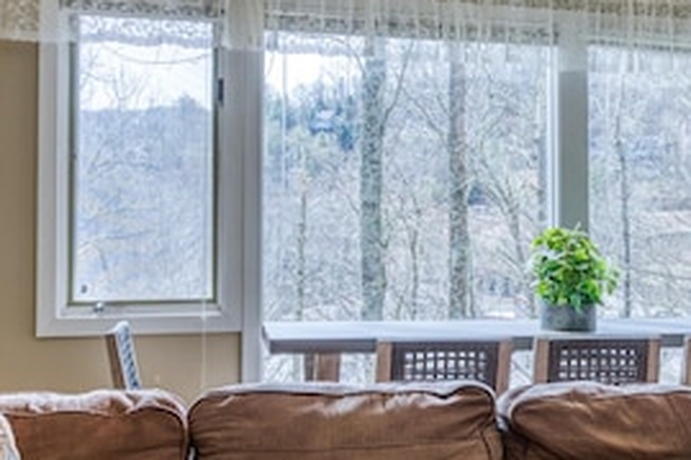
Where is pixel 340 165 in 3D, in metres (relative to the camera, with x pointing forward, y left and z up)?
(4.22, 0.01, 0.23)

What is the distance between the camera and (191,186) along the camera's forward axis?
4123mm

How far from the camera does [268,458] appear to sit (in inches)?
84.4

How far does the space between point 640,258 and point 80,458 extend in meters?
2.80

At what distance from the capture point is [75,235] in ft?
13.4

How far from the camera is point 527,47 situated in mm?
4282

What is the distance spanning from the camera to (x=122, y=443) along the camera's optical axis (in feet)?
7.06

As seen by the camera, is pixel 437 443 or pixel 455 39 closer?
pixel 437 443

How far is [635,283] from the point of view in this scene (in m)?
4.39

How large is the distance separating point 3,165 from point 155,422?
2085 mm

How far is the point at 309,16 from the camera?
411cm

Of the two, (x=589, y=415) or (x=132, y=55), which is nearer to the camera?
(x=589, y=415)

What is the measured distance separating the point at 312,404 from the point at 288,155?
6.79ft

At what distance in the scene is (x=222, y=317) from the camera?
13.5 ft

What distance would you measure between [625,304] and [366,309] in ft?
3.36

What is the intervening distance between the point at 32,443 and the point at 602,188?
2.79 metres

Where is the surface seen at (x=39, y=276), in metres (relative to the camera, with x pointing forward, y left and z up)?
(4.04, 1.00, -0.15)

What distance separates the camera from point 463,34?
4.18 metres

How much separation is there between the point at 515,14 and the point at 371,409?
239 cm

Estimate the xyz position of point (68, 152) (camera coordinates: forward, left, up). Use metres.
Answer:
(4.06, 0.92, 0.26)

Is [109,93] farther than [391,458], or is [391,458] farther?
[109,93]
